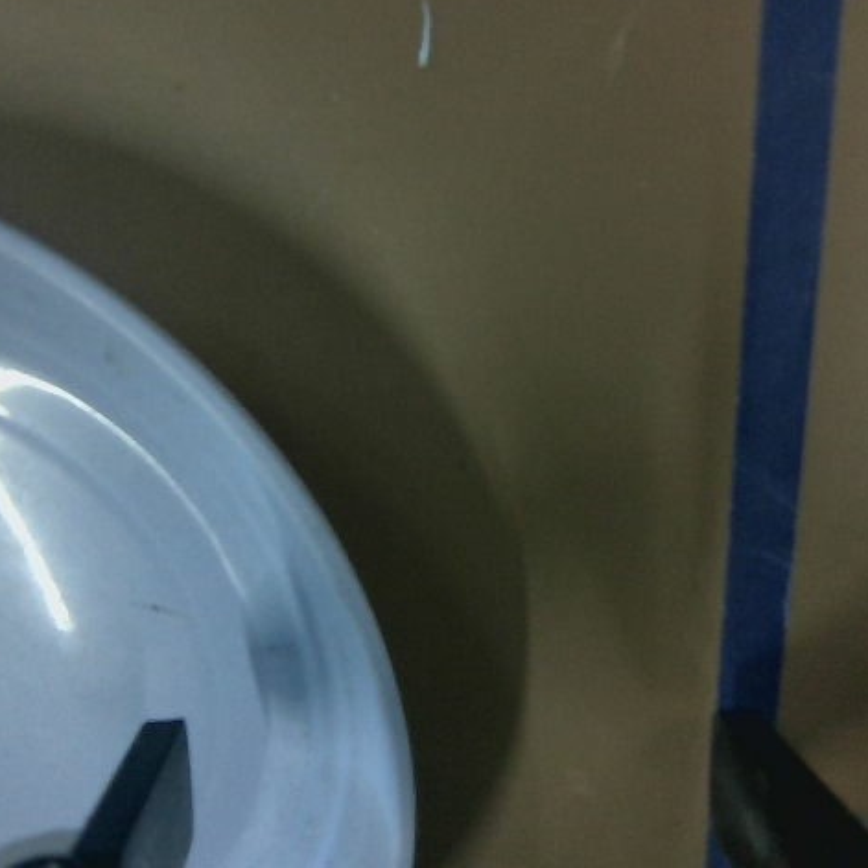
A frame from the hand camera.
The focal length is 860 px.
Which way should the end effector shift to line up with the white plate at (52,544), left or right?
Left
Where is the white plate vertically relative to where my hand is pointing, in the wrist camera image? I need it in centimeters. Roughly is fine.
Up: 4 cm
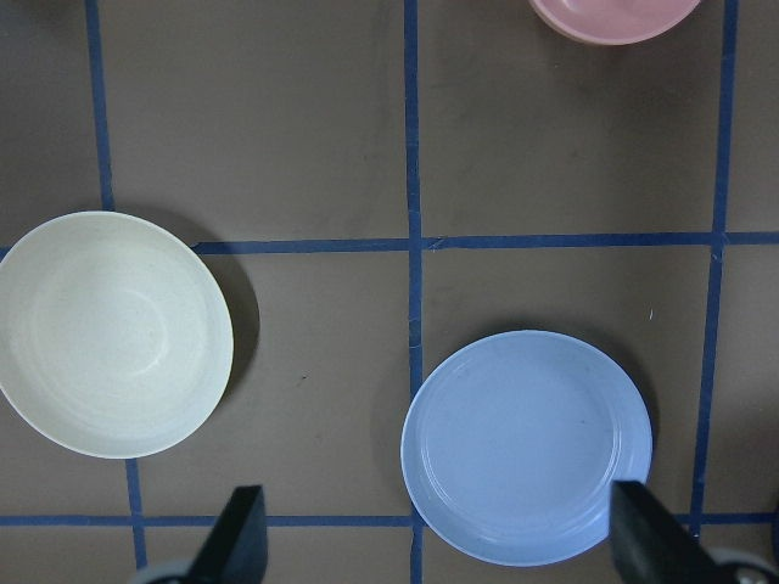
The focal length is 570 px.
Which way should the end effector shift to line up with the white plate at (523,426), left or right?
Right
